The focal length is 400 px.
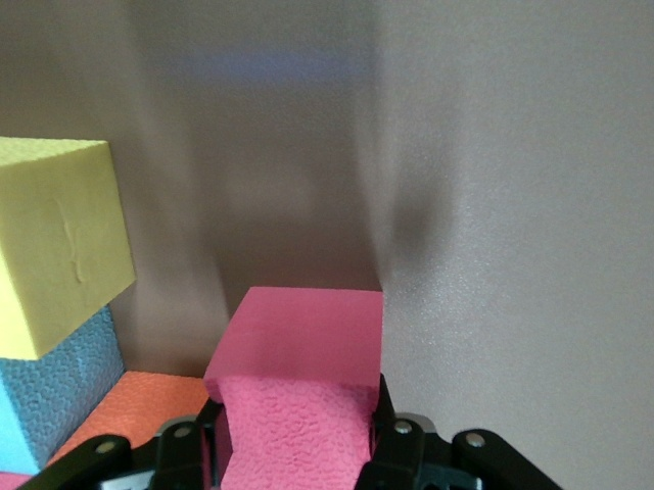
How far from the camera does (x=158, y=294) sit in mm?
187

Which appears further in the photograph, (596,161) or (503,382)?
(503,382)

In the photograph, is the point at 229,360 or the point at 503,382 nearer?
the point at 229,360

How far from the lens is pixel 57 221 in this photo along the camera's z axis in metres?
0.14

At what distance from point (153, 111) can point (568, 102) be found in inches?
6.12

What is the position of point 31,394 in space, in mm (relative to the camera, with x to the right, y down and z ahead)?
(-111, 55, 145)

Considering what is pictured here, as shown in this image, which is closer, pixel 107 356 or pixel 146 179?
pixel 146 179

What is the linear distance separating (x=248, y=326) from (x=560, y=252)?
127 mm

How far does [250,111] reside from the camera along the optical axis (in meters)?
0.15

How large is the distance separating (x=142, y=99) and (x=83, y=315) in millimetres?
87

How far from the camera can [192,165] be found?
0.532 feet

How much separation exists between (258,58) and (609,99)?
0.413ft

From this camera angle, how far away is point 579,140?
0.14m

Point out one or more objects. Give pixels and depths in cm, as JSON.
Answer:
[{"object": "blue block", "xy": [61, 397], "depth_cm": 16.1}, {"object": "yellow block", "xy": [61, 245], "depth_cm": 13.7}, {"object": "red block", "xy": [301, 393], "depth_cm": 12.1}]

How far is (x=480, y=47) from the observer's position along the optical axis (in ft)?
0.45

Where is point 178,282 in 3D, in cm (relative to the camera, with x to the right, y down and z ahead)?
(-7.0, 1.7, 18.4)

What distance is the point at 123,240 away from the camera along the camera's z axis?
0.17m

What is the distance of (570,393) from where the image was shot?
0.603 ft
